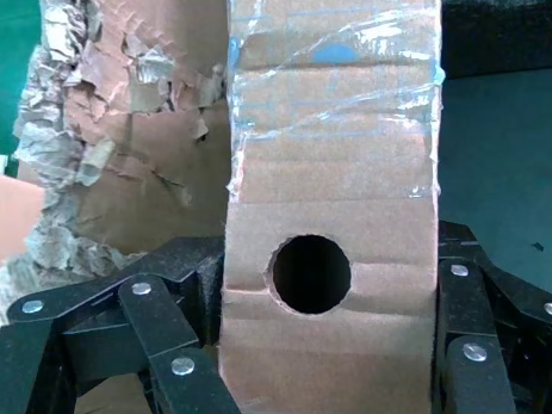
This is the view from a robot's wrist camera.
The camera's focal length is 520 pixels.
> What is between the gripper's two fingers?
A piece of brown cardboard
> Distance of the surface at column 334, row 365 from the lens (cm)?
12.7
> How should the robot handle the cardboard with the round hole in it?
Grip it by its sides with moderate force, so that the cardboard isn't crushed or creased further.
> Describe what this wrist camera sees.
A brown cardboard piece with a round hole and some clear tape sits between two black gripper fingers. To the left is more brown cardboard with a torn, ragged surface and shredded greyish paper. Parts of the background are green and dark teal.
